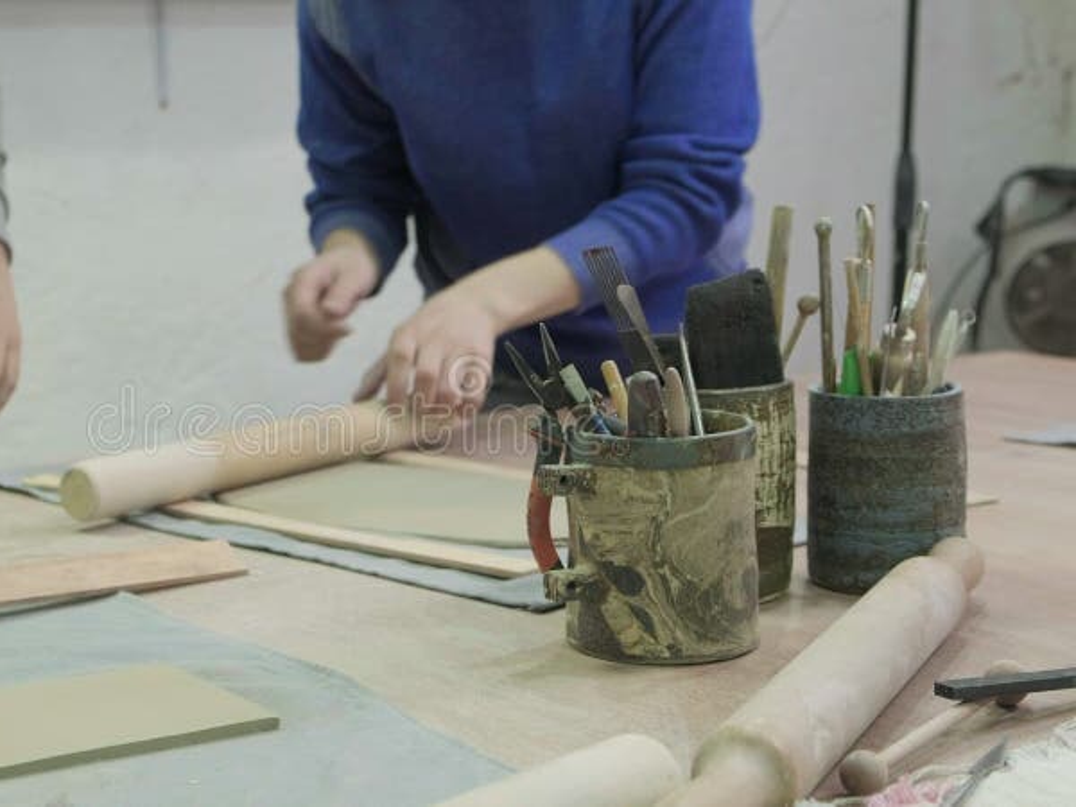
nearest to cam (the tool with black tip @ 547,438|the wooden handle tool @ 892,755):
the wooden handle tool
nearest to cam (the spot at pixel 720,119|the spot at pixel 650,551):
the spot at pixel 650,551
nearest to cam (the spot at pixel 422,72|the spot at pixel 947,653):
the spot at pixel 947,653
